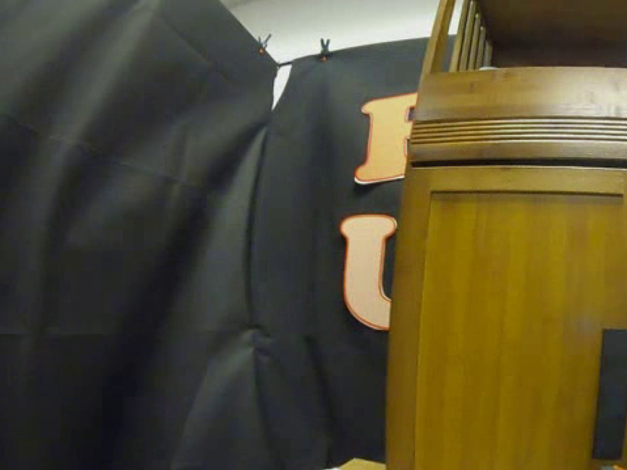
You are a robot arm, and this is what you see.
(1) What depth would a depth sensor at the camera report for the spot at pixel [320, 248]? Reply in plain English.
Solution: Depth: 45.5 inches.
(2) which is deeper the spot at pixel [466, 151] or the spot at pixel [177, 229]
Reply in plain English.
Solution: Looks like the spot at pixel [177, 229].
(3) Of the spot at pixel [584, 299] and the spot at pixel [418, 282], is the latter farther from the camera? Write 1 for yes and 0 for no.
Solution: 1
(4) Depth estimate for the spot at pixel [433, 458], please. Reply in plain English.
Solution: The camera is 15.6 inches from the spot at pixel [433, 458].
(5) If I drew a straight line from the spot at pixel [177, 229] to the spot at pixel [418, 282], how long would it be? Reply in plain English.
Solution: I'd say 29.0 inches.
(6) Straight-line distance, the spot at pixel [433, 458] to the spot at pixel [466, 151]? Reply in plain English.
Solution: I'd say 15.9 inches.
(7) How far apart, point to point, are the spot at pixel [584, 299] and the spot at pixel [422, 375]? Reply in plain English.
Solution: My estimate is 7.8 inches.
